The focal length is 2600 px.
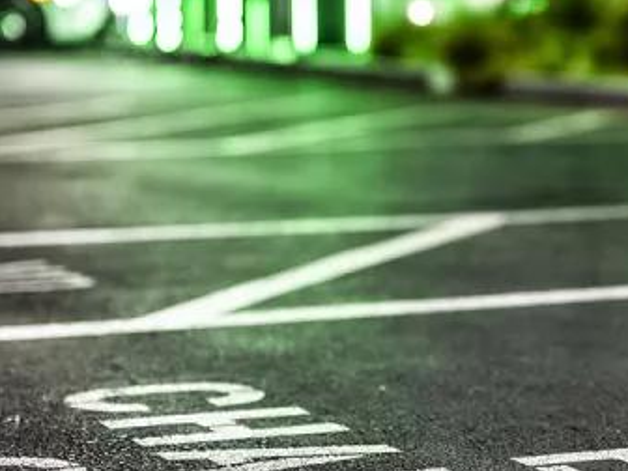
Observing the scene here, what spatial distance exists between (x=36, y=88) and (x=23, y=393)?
17.2 meters

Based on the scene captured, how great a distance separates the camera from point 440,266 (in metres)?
10.5

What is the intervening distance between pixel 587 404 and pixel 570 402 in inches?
2.1

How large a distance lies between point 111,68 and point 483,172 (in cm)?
1464

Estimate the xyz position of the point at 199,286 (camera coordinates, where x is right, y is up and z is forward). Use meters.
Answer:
(-0.44, -0.20, 9.90)

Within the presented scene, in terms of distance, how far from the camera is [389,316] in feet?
29.7

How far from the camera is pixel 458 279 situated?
33.1 feet

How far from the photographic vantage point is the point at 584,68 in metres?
23.5

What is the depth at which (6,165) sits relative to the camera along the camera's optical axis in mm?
15763

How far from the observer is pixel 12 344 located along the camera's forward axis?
845 cm

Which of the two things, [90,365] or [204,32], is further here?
[204,32]

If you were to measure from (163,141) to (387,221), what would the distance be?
5.57 m

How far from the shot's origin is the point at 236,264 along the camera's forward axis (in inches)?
419

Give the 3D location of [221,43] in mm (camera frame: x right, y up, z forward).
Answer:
(-1124, 2328, 31569)

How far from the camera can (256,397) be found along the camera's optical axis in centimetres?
743

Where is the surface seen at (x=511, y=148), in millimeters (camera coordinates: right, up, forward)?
(1267, 558, 16701)

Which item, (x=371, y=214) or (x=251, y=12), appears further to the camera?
(x=251, y=12)

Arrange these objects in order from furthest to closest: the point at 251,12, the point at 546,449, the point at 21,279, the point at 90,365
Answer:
the point at 251,12
the point at 21,279
the point at 90,365
the point at 546,449

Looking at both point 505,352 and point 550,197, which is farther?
point 550,197

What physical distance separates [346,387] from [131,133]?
35.9ft

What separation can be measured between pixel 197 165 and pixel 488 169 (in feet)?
5.88

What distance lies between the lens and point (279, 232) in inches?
466

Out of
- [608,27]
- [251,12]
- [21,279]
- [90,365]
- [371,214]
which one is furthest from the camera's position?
[251,12]
